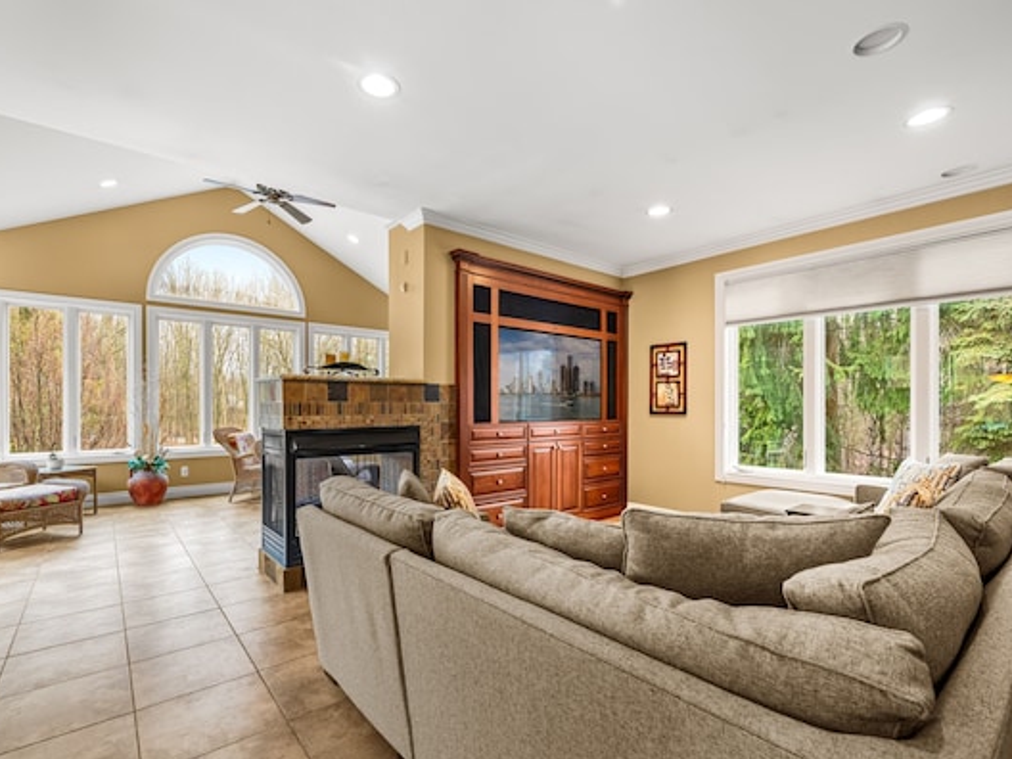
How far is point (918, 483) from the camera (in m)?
2.303
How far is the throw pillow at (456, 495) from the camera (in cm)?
211.1
